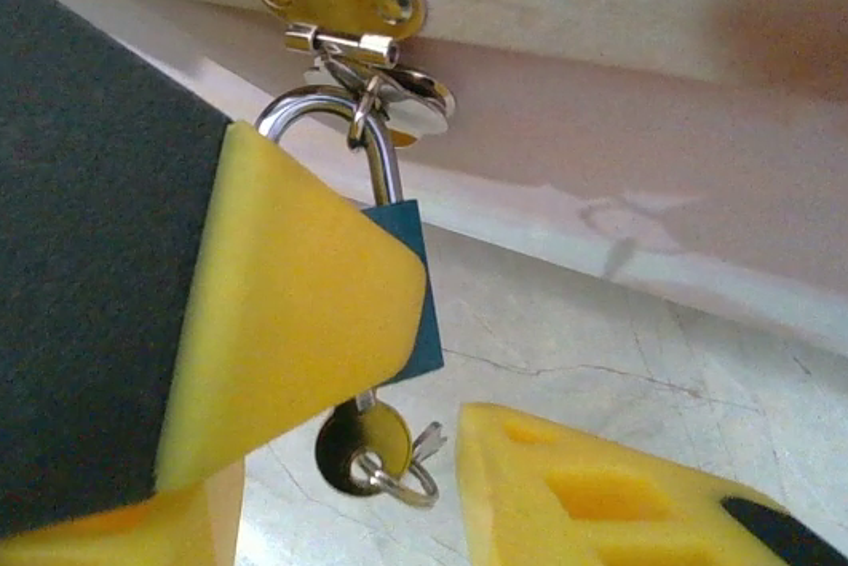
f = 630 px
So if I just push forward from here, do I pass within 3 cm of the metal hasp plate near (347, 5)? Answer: nope
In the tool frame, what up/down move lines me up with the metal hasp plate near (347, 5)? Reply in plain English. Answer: It's 6.0 cm up in the gripper's frame.
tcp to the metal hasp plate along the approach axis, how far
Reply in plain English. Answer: Around 1.2 cm to go.
